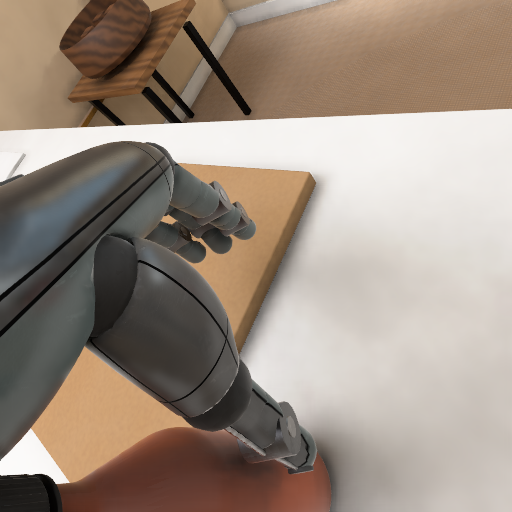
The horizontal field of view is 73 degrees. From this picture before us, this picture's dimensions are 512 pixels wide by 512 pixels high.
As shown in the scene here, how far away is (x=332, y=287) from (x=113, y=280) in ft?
0.70

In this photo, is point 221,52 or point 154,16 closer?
point 154,16

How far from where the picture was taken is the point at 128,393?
30.7 centimetres

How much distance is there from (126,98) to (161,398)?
2.00 metres

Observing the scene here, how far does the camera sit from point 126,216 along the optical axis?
96 millimetres

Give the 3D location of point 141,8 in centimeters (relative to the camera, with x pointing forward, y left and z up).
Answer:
(129.5, 42.8, 92.4)

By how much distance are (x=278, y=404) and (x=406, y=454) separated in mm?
117

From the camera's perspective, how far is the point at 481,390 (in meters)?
0.20

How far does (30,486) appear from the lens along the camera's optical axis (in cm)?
9.4

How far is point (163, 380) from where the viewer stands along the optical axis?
94 mm

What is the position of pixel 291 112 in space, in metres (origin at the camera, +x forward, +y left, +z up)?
(1.597, -0.164, 0.661)

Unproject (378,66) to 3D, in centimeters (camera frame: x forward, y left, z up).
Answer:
(144.2, -50.9, 78.8)

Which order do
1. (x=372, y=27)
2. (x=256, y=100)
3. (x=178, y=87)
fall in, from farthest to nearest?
(x=178, y=87)
(x=256, y=100)
(x=372, y=27)

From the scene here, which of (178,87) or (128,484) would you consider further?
(178,87)

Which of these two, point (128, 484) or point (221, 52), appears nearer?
point (128, 484)

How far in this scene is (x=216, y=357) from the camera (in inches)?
3.96

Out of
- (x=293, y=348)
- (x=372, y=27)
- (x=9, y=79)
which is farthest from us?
(x=372, y=27)

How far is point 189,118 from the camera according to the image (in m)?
2.04

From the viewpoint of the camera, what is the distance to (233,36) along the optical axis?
220.3 cm

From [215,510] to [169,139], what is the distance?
1.537 feet

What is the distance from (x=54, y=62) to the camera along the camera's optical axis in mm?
1519

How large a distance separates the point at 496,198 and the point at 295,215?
0.15m

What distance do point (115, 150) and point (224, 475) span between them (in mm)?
125
